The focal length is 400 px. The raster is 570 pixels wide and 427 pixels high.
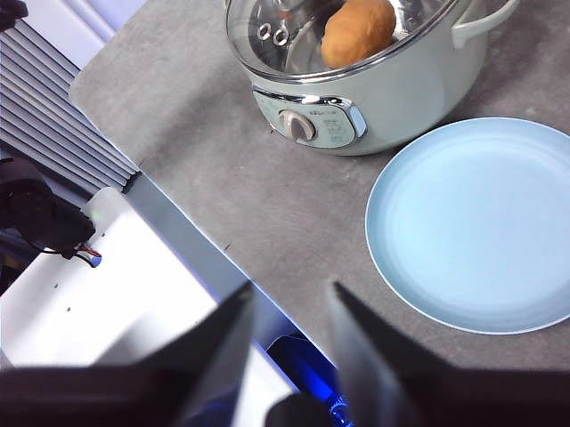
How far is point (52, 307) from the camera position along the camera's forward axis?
0.527 metres

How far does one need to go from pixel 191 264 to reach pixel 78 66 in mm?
1231

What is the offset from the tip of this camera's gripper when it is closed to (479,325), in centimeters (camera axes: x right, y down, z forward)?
(14.9, 6.4, 18.7)

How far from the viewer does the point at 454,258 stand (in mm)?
357

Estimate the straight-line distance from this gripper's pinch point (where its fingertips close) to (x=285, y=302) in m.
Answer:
0.281

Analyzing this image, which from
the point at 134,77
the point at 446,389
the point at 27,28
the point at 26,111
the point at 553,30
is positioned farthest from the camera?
the point at 26,111

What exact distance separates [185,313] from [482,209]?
12.64 inches

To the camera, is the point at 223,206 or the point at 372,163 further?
the point at 223,206

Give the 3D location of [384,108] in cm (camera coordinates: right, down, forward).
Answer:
(8.2, -9.3, 35.7)

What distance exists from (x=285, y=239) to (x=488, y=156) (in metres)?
0.218

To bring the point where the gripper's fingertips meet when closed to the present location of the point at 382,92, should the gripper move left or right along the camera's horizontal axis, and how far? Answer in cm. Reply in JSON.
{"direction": "right", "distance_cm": 7.7}

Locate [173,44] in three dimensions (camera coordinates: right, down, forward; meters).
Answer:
(-0.202, -0.285, 0.685)

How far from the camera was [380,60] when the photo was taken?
12.58 inches

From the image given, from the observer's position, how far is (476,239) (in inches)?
14.02

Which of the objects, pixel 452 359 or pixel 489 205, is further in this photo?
pixel 489 205

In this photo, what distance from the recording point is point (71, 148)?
1508 millimetres

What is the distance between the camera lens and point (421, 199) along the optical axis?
39.2 cm

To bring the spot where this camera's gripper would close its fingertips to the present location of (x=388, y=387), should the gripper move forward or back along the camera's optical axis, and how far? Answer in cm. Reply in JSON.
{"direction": "back", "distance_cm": 5.8}

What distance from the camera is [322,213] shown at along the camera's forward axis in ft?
1.423

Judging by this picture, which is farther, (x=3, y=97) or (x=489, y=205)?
(x=3, y=97)

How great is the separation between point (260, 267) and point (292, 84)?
7.66 inches

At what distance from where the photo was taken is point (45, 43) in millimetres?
1284

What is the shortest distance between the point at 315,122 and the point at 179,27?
0.460m

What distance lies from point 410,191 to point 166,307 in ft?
0.971

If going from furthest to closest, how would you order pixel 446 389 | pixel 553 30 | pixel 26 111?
pixel 26 111, pixel 553 30, pixel 446 389

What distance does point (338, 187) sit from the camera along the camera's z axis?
439 mm

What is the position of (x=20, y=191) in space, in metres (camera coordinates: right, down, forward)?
(-0.296, -0.022, 0.439)
